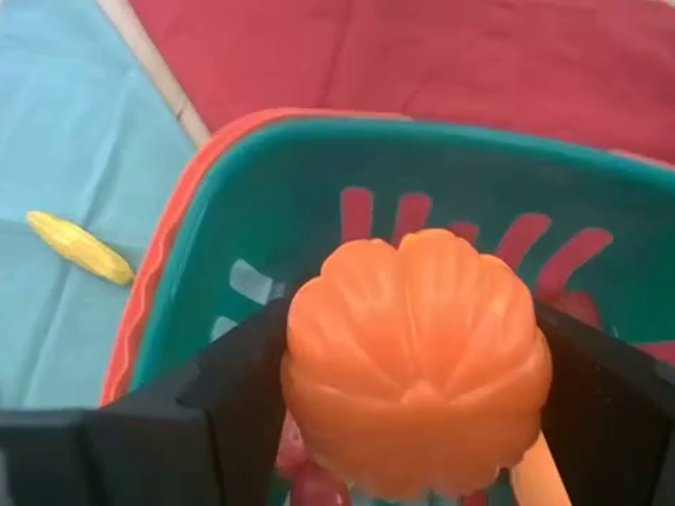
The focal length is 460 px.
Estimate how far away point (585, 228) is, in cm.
19.3
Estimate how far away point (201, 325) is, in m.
0.172
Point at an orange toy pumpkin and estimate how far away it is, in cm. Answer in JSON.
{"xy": [407, 361], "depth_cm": 7.4}
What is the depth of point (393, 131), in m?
0.162
